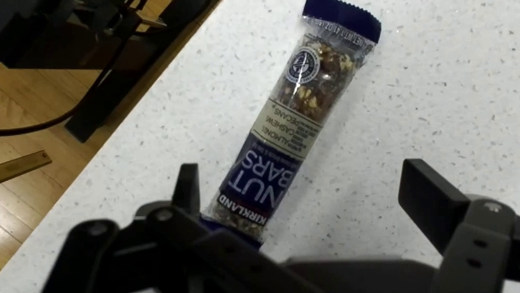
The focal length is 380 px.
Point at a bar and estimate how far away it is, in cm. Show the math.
Position in the image: (288, 138)
Opposite edges: (243, 231), (350, 4)
Apparent size = √((350 − 243)² + (231 − 4)²) = 251 px
Actual size ≈ 14.0 cm
Distance = focal length × actual size / apparent size = 380 × 14.0 / 251 = 21.2 cm
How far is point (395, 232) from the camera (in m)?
0.236
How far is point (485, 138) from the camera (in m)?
0.226
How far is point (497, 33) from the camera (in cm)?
21.7
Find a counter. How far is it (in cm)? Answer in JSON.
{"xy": [462, 81], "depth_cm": 22.1}
